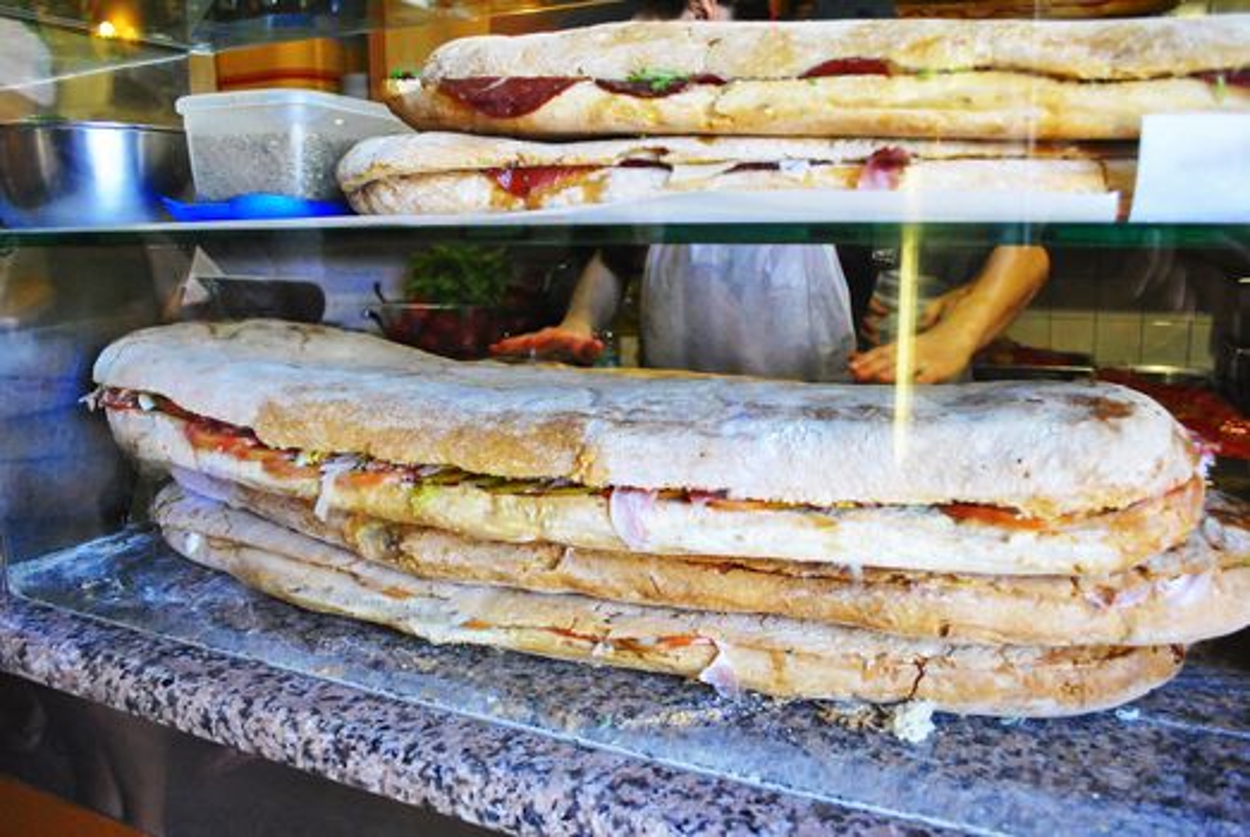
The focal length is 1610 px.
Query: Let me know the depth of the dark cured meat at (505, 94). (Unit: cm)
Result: Maybe 116.8 cm.
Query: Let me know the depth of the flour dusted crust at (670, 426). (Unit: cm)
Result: Maybe 103.6 cm.
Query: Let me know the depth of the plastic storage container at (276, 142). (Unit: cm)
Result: Maybe 126.6 cm.
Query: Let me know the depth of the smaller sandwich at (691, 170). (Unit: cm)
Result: Maybe 111.3 cm.
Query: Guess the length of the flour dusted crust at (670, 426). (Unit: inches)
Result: Probably 28.0 in.
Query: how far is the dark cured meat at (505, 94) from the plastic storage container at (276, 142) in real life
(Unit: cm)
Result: Estimated: 21.2 cm.
